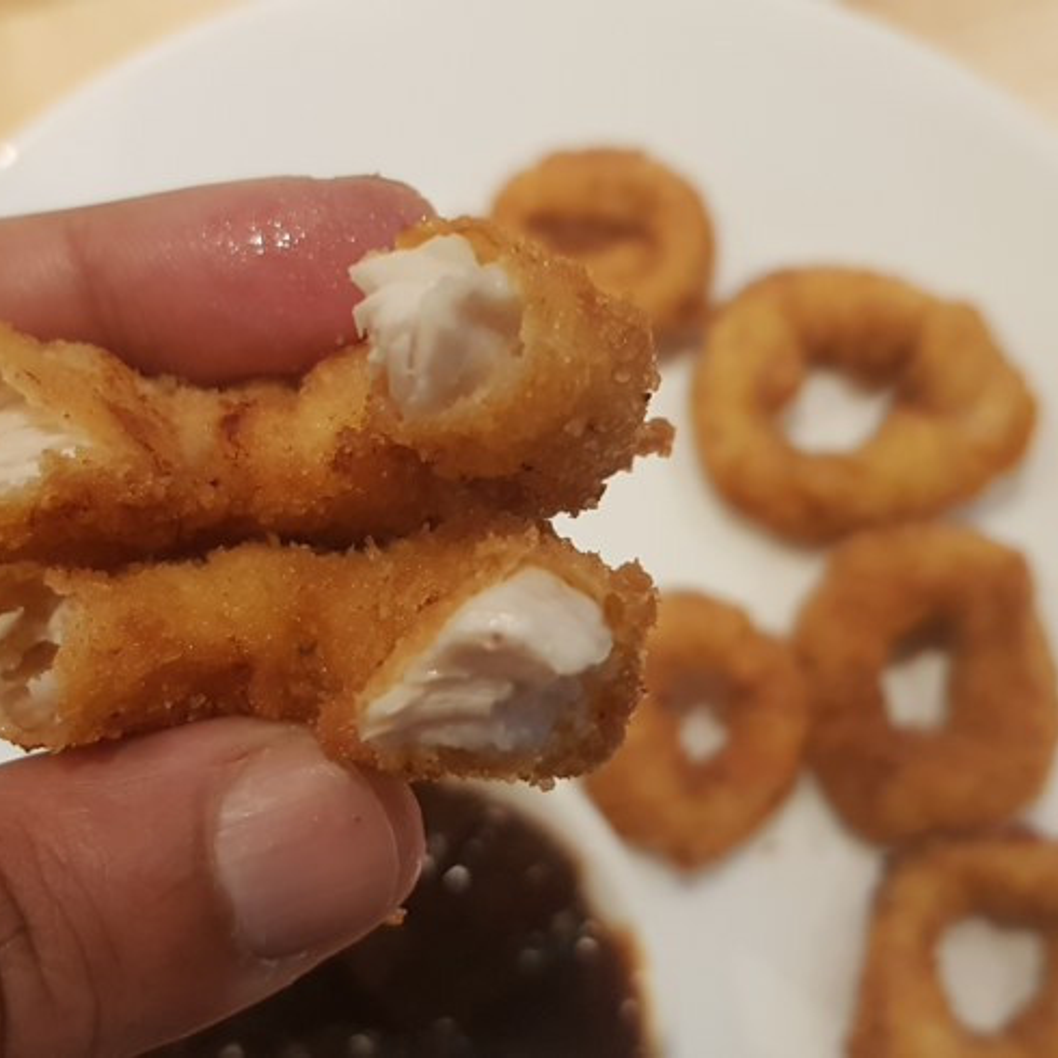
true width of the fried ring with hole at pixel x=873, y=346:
4.5 centimeters
